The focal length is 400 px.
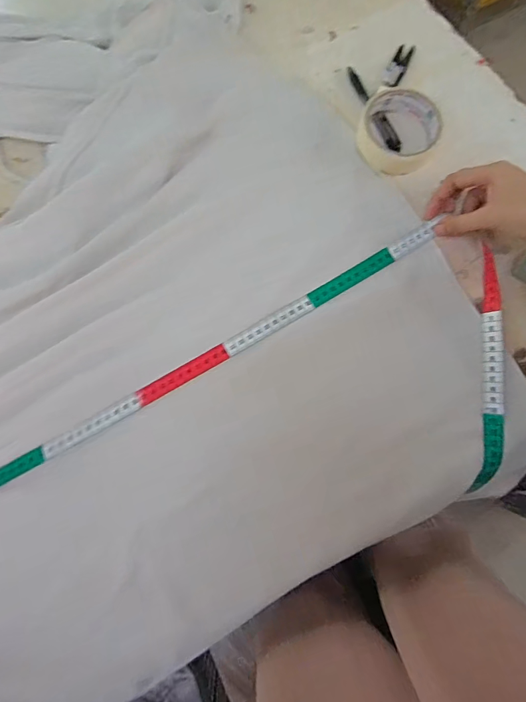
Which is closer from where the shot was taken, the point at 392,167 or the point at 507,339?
the point at 507,339

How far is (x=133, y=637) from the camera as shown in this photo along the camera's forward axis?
33.7cm

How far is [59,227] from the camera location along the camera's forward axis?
1.373 ft

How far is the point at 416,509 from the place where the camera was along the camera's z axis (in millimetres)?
365

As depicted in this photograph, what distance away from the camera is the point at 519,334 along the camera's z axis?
1.297ft

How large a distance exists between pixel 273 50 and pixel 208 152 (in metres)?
0.165

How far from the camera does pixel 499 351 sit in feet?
1.254

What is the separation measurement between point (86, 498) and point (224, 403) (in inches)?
6.00

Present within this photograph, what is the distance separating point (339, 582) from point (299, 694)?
147 mm

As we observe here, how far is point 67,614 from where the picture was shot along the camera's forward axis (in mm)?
348

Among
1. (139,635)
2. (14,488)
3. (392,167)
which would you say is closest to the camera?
(139,635)

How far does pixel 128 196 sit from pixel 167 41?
0.187 m

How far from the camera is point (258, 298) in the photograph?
1.419 ft

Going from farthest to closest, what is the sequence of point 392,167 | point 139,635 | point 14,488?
1. point 392,167
2. point 14,488
3. point 139,635

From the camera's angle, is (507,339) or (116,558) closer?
(116,558)

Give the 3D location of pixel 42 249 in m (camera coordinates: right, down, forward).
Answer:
(-0.227, -0.104, 0.413)

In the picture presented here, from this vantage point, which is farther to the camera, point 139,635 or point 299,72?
point 299,72

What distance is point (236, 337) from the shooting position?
0.407 meters

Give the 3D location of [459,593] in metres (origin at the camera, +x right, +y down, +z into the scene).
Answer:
(0.147, 0.182, 0.301)

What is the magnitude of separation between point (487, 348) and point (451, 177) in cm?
17.1

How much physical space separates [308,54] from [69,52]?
10.90 inches

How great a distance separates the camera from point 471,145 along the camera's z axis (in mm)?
447

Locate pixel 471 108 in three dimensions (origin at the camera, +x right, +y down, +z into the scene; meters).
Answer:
(0.239, -0.278, 0.460)
